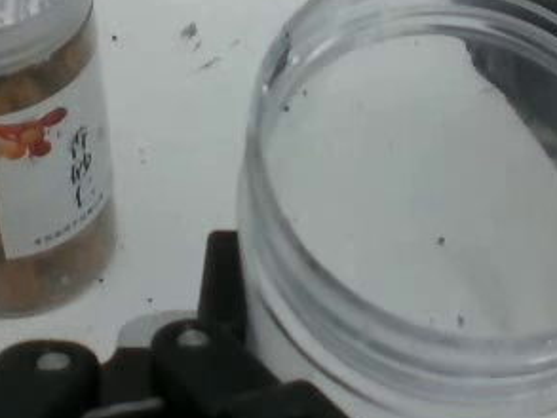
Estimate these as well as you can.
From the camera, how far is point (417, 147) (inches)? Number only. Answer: 7.7
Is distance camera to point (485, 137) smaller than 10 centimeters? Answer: No.
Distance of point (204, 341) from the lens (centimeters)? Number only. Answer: 15.0
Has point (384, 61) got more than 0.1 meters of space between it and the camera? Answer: Yes.
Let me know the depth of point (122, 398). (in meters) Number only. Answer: 0.147
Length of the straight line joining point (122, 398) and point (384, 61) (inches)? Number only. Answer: 2.9
